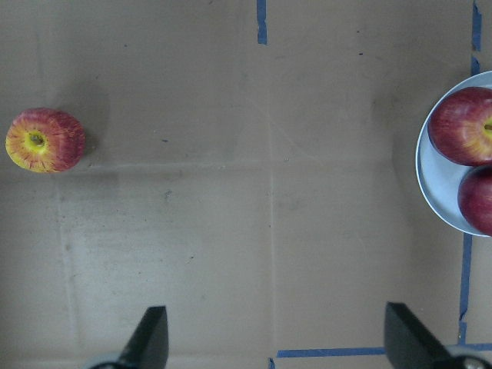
The apple near (44, 141) is located 11.8 inches from the end effector's fingertips.
The planar move that aligns the end effector with the plate near (440, 176) is 8.1 inches right and 1.8 inches up.
Measured along the approach axis, the fingertips are short of the plate near (440, 176) by 9.7 inches.
